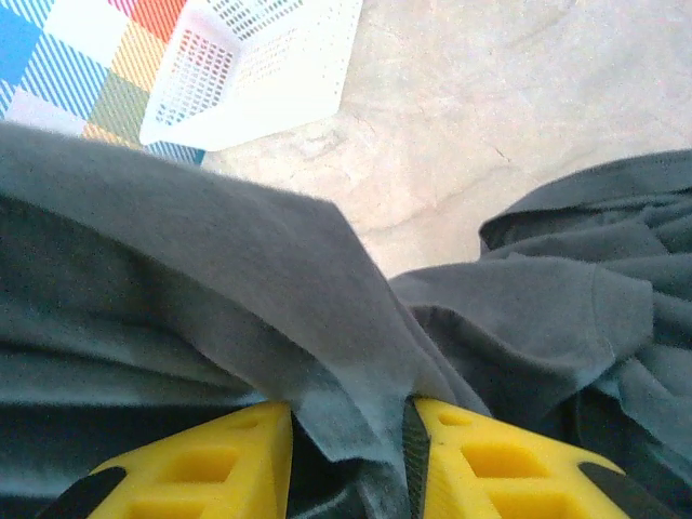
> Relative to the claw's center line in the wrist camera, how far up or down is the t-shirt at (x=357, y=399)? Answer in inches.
up: 0.3 inches
